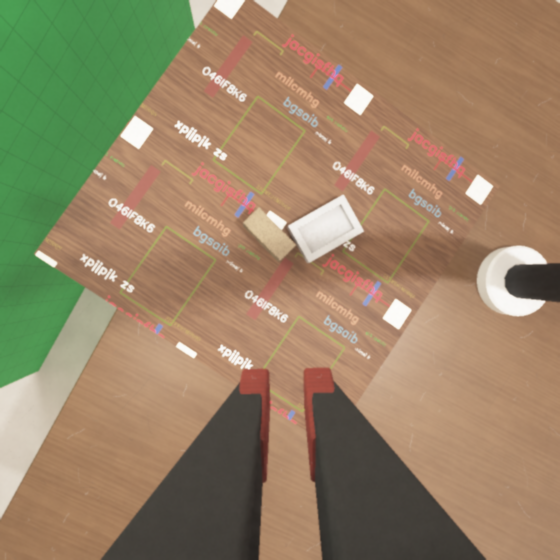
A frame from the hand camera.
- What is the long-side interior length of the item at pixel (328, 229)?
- 6 centimeters
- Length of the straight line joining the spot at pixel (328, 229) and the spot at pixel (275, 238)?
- 7 centimeters
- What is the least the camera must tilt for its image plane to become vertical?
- 85°
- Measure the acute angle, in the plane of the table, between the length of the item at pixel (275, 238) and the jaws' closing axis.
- 46°
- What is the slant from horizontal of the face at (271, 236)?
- 0°
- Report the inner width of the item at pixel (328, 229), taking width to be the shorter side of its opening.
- 4 centimeters
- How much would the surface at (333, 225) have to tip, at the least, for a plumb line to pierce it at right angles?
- 0°
